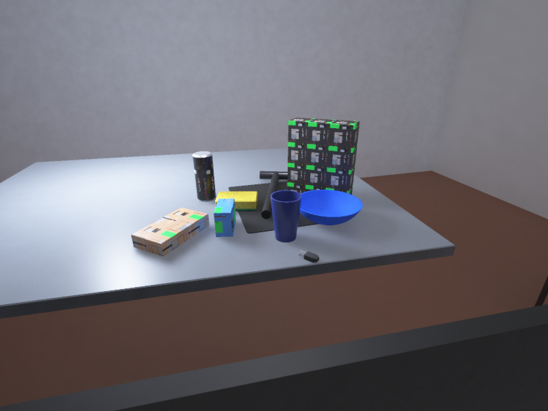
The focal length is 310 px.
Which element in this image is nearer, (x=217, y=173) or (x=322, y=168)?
(x=322, y=168)

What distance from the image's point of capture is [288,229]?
2.165 feet

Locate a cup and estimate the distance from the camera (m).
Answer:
(285, 214), 0.641 m

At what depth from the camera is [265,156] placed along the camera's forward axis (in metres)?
1.32

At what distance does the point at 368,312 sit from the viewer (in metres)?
1.68

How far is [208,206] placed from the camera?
852 mm

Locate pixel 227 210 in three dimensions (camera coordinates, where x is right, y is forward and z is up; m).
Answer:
(-0.102, 0.686, -0.011)

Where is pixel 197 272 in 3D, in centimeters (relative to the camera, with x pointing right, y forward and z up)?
(-14.3, 58.1, -12.5)

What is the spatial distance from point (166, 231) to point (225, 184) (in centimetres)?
37.4

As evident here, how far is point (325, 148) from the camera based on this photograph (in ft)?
2.66

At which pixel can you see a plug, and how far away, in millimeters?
[309, 256], 607 millimeters

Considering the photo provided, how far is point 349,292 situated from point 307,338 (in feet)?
1.42

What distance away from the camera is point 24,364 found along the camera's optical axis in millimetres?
1400

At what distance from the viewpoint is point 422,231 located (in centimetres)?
72.1

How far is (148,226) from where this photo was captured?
682 mm

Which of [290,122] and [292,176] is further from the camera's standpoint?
[292,176]

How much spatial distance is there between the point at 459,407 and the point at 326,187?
59.9cm

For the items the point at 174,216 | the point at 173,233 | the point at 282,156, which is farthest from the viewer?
the point at 282,156

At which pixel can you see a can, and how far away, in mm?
(204,176), 848 mm

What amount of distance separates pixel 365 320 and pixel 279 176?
1032 millimetres

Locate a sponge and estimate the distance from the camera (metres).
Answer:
[241, 199], 0.813 metres
